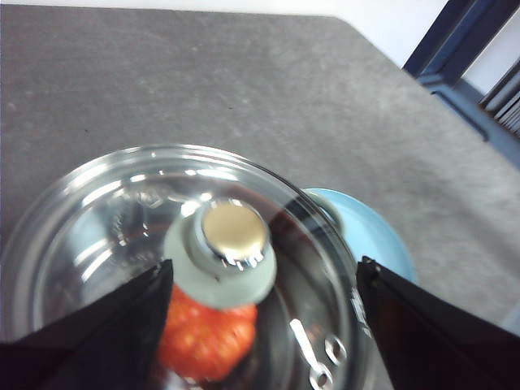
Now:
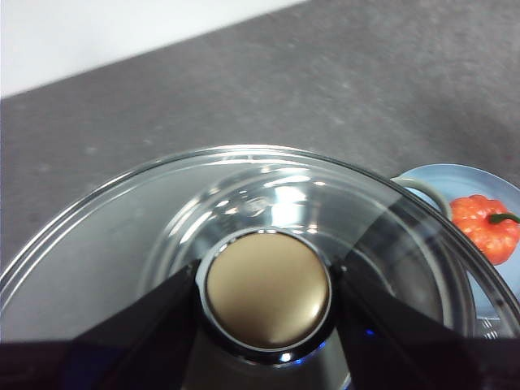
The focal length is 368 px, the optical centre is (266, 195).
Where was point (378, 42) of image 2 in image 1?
[276, 71]
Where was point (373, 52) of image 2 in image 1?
[271, 78]
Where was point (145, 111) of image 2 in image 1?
[11, 71]
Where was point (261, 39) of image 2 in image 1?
[163, 33]
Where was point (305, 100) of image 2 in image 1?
[206, 105]
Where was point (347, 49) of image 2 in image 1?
[248, 69]
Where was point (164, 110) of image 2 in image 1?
[37, 75]
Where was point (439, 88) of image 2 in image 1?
[324, 125]
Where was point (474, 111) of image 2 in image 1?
[349, 150]
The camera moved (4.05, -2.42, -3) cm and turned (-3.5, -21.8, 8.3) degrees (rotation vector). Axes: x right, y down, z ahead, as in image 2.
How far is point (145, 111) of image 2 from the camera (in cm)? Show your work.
Match in image 1: (11, 71)
Lens distortion: small
With the camera's turn undone = (11, 71) rotated by (3.5, 21.8, -8.3) degrees = (165, 92)
Disparity in x = 165 − 145 = 20 px
Pixels from centre = 165 − 266 = -101 px
Depth = (focal length × move right − pixels from centre × move ahead) / disparity = (368 × 4.05 − (-101) × (-3)) / 20 = (1490.4 − 303) / 20 = 1187.4 / 20 = 59.4 cm
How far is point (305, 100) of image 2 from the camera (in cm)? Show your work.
Match in image 1: (206, 105)
Lens distortion: small
With the camera's turn undone = (206, 105) rotated by (3.5, 21.8, -8.3) degrees = (333, 80)
Disparity in x = 333 − 305 = 28 px
Pixels from centre = 333 − 266 = 67 px
Depth = (focal length × move right − pixels from centre × move ahead) / disparity = (368 × 4.05 − 67 × (-3)) / 28 = (1490.4 − (-201)) / 28 = 1691.4 / 28 = 60.4 cm
